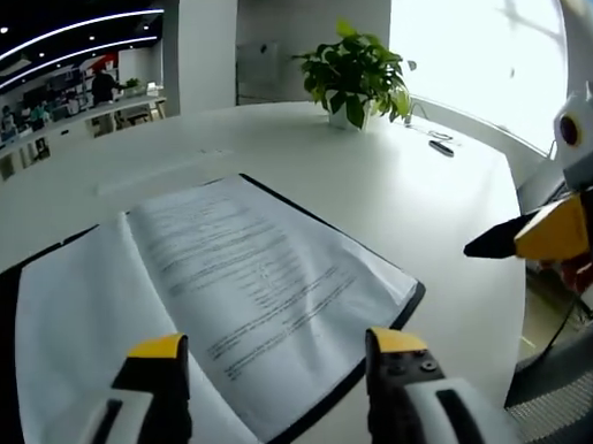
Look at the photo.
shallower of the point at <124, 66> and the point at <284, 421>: the point at <284, 421>
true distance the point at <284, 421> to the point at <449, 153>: 86 cm
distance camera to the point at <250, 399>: 12 cm
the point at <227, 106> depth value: 274 cm
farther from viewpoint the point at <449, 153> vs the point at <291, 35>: the point at <291, 35>
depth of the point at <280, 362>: 14 cm
